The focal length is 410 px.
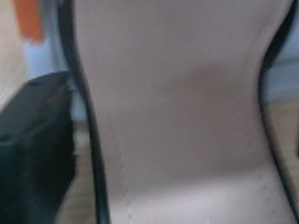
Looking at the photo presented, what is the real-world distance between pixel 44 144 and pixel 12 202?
0.012m

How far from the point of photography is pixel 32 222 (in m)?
0.077

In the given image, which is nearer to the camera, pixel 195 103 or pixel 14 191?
pixel 14 191

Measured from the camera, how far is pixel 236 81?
100 millimetres

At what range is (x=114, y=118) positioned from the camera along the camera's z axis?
9.6cm

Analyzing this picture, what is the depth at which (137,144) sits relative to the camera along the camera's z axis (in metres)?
0.093

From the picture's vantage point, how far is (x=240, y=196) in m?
0.087

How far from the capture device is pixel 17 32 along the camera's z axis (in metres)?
0.147

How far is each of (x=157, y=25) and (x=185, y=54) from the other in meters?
0.011

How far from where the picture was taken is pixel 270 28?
105 millimetres

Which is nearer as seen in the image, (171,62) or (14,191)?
(14,191)

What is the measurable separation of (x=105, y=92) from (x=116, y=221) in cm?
3.1

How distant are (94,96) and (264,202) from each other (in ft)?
0.150

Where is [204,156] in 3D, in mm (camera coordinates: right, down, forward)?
(13, 10, 91)

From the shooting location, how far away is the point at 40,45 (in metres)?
0.135

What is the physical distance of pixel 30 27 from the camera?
13.1cm

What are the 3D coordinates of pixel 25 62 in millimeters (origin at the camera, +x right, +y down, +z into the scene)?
(-44, -18, 144)

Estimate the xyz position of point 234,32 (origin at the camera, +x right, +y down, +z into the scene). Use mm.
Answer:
(22, -20, 103)

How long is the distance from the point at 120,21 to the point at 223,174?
0.046m
